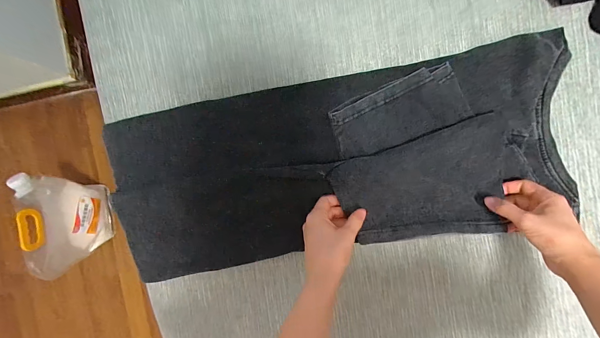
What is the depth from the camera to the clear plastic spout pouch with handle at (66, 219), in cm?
80.2
